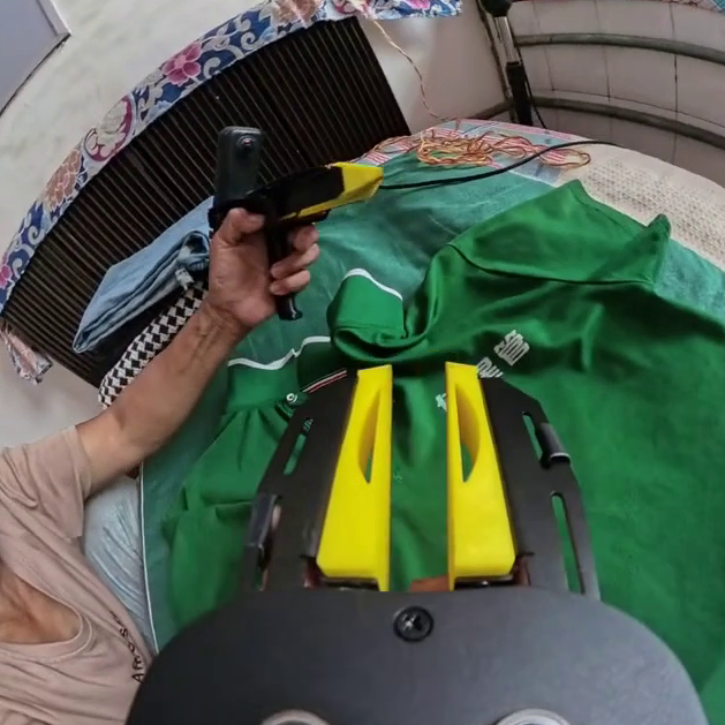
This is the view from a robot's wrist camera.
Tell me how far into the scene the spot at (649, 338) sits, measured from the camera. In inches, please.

Roughly 10.0 in.

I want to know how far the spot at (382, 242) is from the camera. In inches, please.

Roughly 25.3 in.

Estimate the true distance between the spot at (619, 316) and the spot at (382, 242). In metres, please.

Roughly 0.474 m.

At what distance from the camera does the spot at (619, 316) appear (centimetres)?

Roughly 28.4 cm.

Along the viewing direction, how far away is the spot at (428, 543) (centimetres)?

Roughly 25.9 cm.

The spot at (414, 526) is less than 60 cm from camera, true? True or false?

True.

